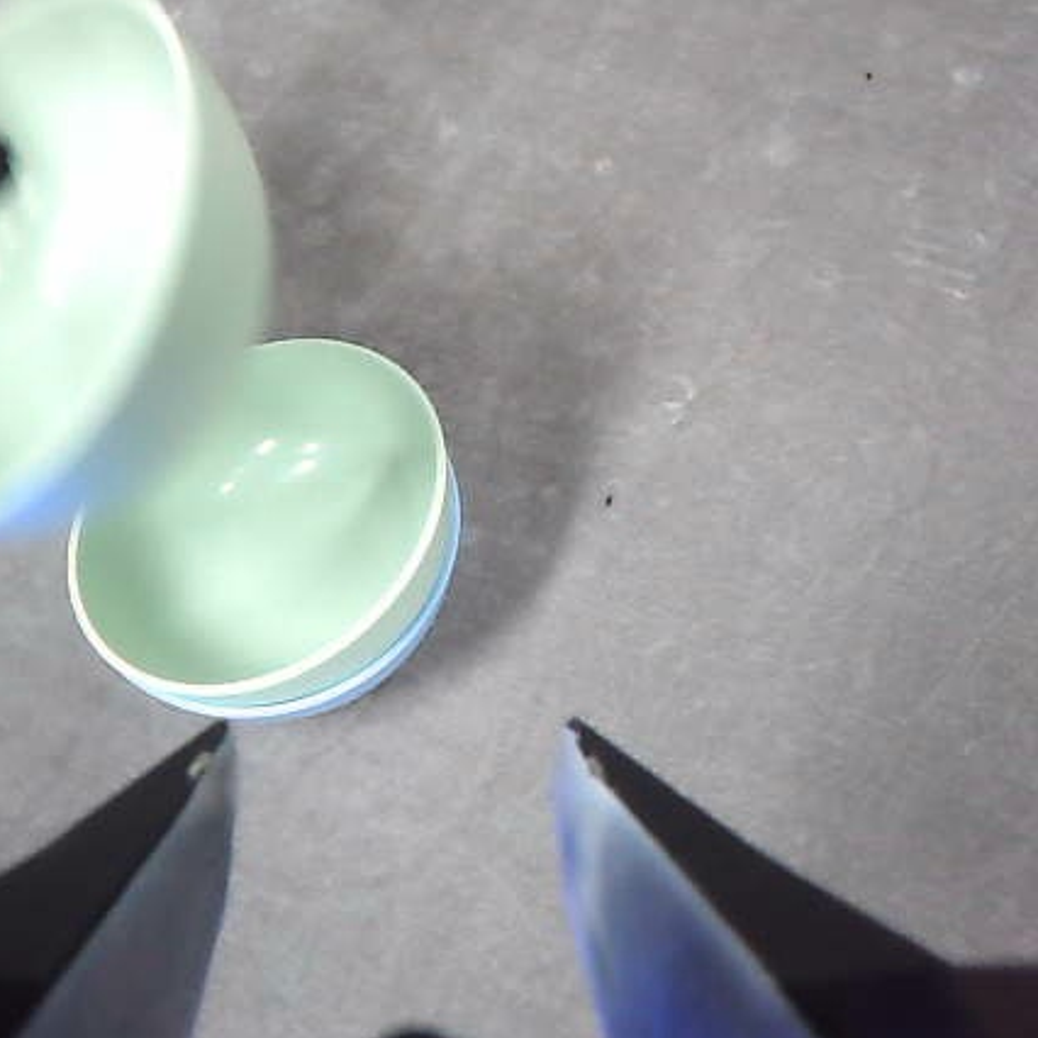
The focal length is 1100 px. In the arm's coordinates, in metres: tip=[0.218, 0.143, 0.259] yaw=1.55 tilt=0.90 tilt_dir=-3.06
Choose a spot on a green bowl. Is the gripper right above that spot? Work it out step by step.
Green bowl: pixel (30, 339)
Where the gripper would land: (492, 1010)
Error right in the image ~ -0.120 m
Error up in the image ~ 0.162 m
Image right, in the arm's axes = (cos(yaw), sin(yaw)) = (cos(1.55), sin(1.55)) = (0.021, 1.000)
Image up, in the arm's axes = (-sin(yaw), cos(yaw)) = (-1.000, 0.021)
Move = error right * image right + error up * image up = -0.120 * (0.021, 1.000) + 0.162 * (-1.000, 0.021) = (-0.165, -0.117) m
Goal = tip + move = (0.218, 0.143) + (-0.165, -0.117) = (0.053, 0.026) m
Length of the move = sqrt((-0.165)**2 + (-0.117)**2) = 0.202 m
Lined up (within 0.02 m)? 0.202 >= 0.02, so no
